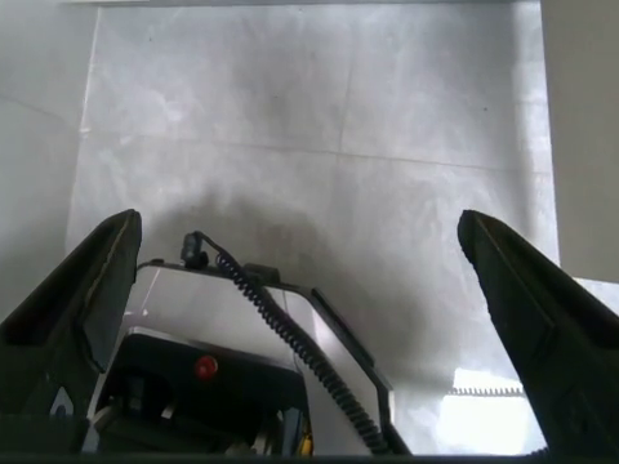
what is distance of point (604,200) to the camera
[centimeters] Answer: Around 42.5 cm.
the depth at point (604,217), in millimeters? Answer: Around 428 mm.
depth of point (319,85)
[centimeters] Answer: Around 75.7 cm.
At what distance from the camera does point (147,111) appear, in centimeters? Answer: Around 82.1 cm.
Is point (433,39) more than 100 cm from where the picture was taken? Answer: No.
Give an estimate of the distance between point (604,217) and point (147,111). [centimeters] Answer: Around 76.0 cm.
